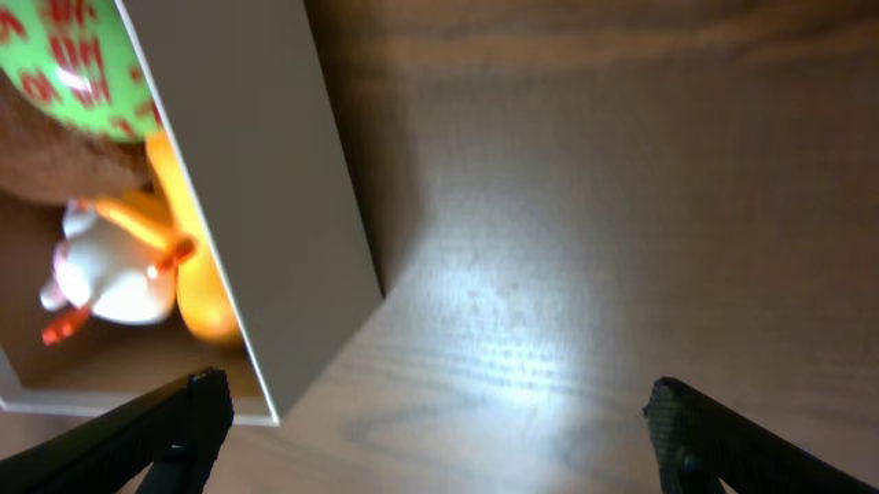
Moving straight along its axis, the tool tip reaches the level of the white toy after 0.106 metres.
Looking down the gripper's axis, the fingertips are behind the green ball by 0.080 metres.
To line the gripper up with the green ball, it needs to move 0.117 metres left.
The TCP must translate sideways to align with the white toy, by 0.153 metres left.
